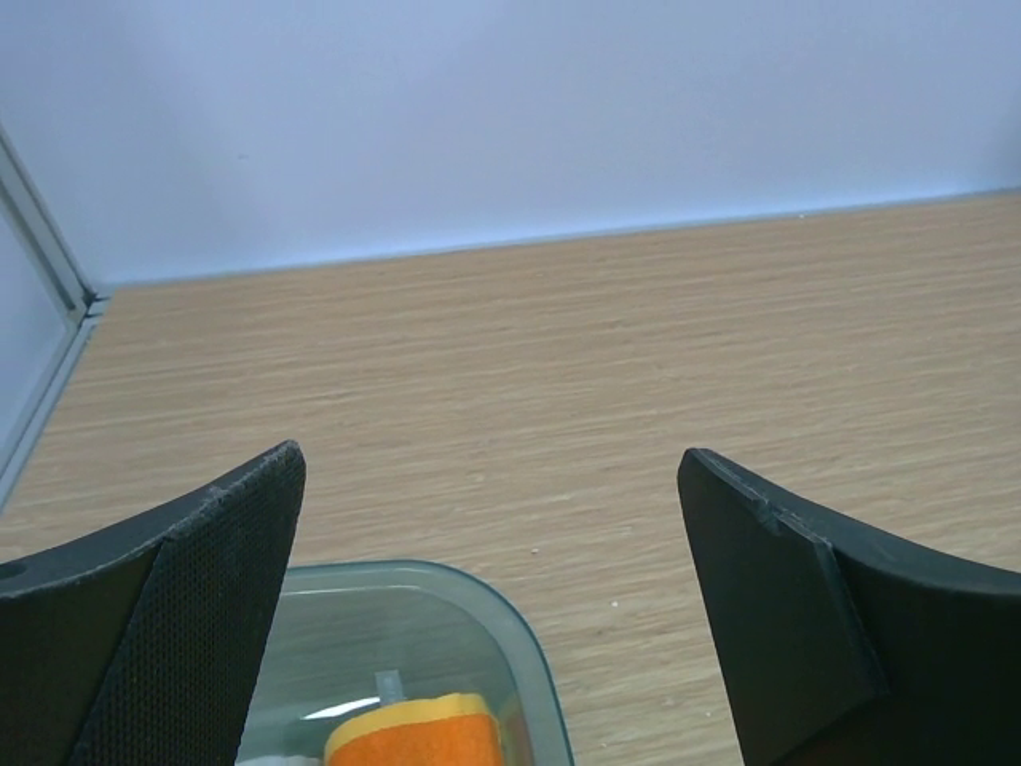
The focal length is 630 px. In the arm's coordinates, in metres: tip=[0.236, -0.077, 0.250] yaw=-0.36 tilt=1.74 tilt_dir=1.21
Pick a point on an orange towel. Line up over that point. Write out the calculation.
Orange towel: at (452, 730)
Going straight down, the gripper lands at: (511, 745)
Error right in the picture ≈ -0.026 m
Error up in the picture ≈ 0.005 m
Picture right, in the arm's axes = (cos(yaw), sin(yaw)) = (cos(-0.36), sin(-0.36)) = (0.936, -0.352)
Picture up, in the arm's axes = (-sin(yaw), cos(yaw)) = (0.352, 0.936)
Move = error right × picture right + error up × picture up = -0.026 × (0.936, -0.352) + 0.005 × (0.352, 0.936) = (-0.023, 0.014) m
Target = tip + move = (0.236, -0.077) + (-0.023, 0.014) = (0.213, -0.063) m
Distance to move = √((-0.023)² + 0.014²) = 0.027 m
Lined up already (within 0.02 m)? 0.027 ≥ 0.02, so no
